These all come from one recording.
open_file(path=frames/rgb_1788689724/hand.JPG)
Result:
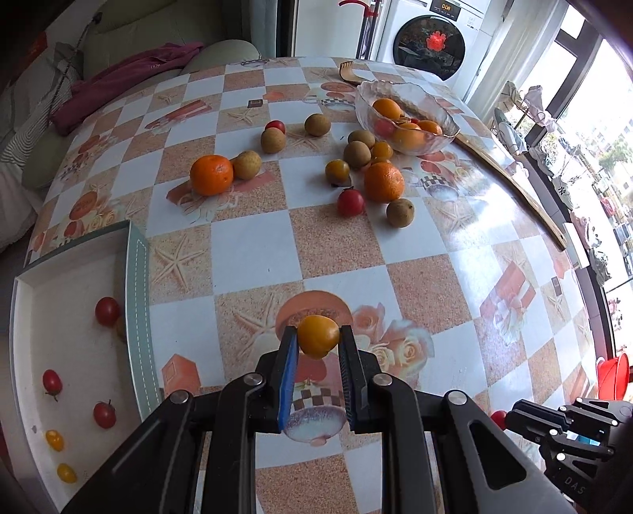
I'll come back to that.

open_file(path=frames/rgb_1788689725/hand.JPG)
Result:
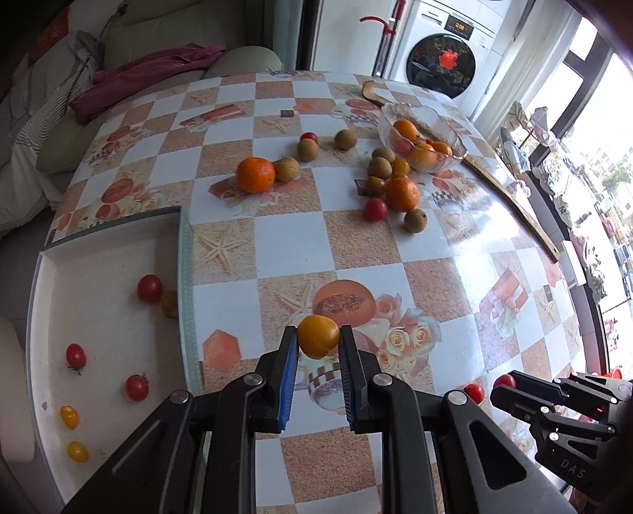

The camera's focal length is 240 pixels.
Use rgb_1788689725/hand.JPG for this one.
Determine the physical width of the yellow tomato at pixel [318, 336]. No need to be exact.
21mm

